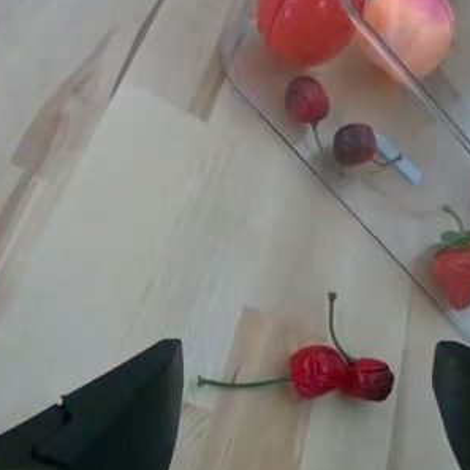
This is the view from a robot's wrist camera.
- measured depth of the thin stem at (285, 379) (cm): 23
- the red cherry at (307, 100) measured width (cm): 2
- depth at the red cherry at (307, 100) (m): 0.26
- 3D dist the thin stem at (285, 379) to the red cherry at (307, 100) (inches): 6
